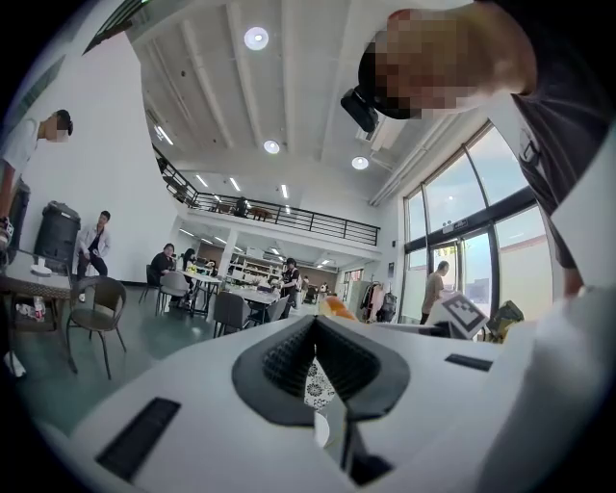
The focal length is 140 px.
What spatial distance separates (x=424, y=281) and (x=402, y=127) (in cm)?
389.5

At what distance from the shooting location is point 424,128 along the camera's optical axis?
2519 millimetres

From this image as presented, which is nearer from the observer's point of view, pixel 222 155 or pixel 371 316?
pixel 371 316

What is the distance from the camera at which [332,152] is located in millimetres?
4565

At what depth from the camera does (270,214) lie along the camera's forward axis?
5.06 metres

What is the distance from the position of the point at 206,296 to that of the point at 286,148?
209.04 inches

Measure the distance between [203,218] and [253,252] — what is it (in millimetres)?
2385

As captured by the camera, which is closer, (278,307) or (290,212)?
(278,307)

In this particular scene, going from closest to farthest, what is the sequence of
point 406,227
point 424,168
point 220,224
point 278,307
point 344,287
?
1. point 278,307
2. point 424,168
3. point 406,227
4. point 220,224
5. point 344,287

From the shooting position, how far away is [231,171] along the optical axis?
4.74 meters

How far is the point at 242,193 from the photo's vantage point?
552.4 centimetres

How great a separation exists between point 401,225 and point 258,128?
18.522 ft

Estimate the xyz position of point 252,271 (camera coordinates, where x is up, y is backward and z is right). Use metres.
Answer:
(-0.861, -4.525, -1.857)

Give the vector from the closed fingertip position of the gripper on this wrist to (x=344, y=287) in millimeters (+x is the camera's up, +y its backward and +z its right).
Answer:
(-1817, -6010, 1506)

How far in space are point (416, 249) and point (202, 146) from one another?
27.140 feet

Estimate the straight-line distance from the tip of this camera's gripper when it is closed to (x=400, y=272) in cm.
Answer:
450.3

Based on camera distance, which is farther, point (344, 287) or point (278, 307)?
point (344, 287)

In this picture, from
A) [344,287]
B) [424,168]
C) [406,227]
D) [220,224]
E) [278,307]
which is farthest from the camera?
[344,287]

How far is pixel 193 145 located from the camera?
4.20 meters

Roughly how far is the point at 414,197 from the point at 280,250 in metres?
5.29

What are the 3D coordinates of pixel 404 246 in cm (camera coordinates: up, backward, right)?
(-6.7, -389.6, 285.0)

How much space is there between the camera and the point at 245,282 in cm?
428.9

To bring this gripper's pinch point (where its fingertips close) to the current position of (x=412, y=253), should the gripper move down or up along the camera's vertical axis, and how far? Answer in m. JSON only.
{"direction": "down", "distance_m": 0.205}

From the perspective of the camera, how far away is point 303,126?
12.589 ft

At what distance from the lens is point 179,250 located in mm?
4988

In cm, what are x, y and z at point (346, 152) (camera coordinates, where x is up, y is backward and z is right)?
(316.3, -441.1, 125.0)

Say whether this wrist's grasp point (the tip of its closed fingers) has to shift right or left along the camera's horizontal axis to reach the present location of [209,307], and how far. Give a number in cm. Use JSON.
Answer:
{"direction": "left", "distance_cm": 221.8}
